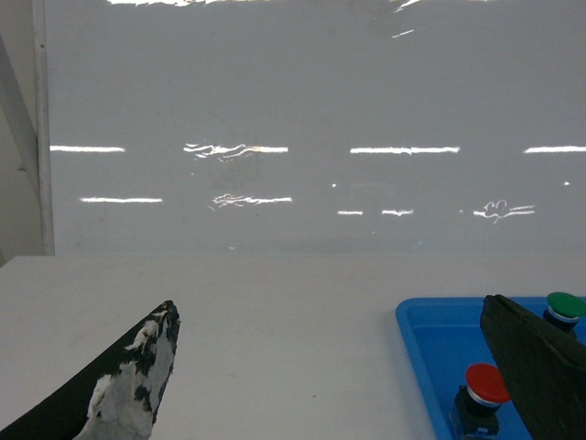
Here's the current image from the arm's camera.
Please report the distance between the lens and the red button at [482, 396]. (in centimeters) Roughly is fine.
Roughly 31cm.
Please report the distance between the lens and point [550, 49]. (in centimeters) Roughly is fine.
Roughly 60cm.
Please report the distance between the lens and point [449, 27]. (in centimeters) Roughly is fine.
Roughly 59cm.
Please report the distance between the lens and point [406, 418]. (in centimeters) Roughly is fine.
Roughly 37cm.
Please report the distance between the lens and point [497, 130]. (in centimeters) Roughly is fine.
Roughly 62cm.
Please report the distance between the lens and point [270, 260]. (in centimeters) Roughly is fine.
Roughly 63cm.
